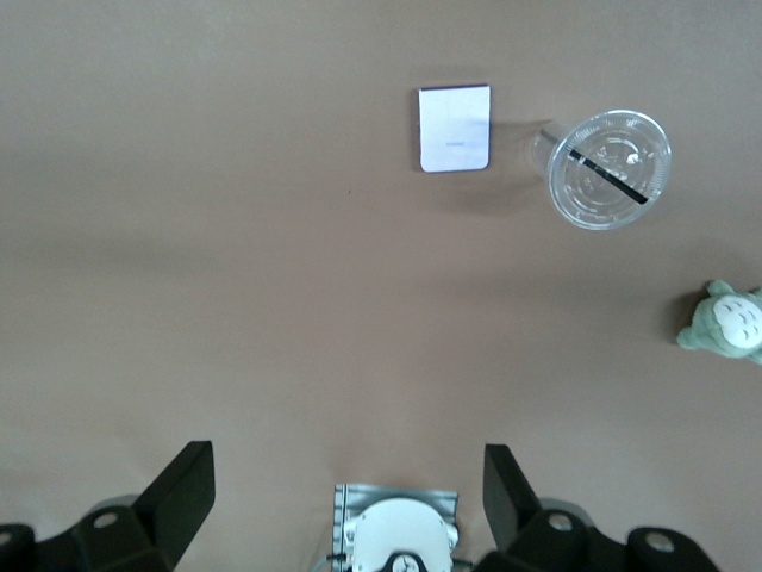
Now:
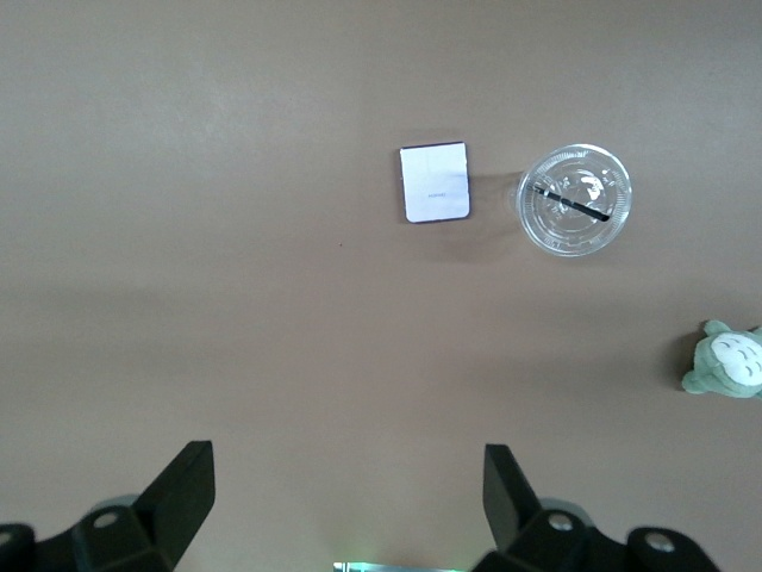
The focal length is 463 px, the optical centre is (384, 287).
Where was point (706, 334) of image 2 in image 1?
[709, 294]
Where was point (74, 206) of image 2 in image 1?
[53, 138]
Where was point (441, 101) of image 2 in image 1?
[467, 35]
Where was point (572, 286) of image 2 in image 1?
[584, 242]
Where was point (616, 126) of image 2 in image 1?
[655, 74]
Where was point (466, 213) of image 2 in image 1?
[484, 164]
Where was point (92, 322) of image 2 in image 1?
[85, 263]
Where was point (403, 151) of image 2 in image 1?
[421, 94]
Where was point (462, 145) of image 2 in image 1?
[487, 89]
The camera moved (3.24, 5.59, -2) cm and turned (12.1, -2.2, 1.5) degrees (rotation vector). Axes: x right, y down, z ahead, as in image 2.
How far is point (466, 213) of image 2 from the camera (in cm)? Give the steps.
Match in image 1: (484, 164)
Lens distortion: small
Corrected for the turn = (484, 164) rotated by (-12.1, 2.2, -1.5) degrees = (497, 261)
Disparity in y = 261 − 213 = 48 px
Pixels from centre = 261 − 287 = -26 px
Depth = (focal length × move down − pixels from centre × move ahead) ÷ disparity = (463 × 5.59 − (-26) × (-2)) ÷ 48 = (2588.17 − 52) ÷ 48 = 2536.17 ÷ 48 = 52.8 cm
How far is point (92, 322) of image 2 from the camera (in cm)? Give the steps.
Match in image 1: (85, 263)
Lens distortion: small
Corrected for the turn = (85, 263) rotated by (-12.1, 2.2, -1.5) degrees = (107, 368)
Disparity in y = 368 − 322 = 46 px
Pixels from centre = 368 − 287 = 81 px
Depth = (focal length × move down − pixels from centre × move ahead) ÷ disparity = (463 × 5.59 − 81 × (-2)) ÷ 46 = (2588.17 − (-162)) ÷ 46 = 2750.17 ÷ 46 = 59.8 cm
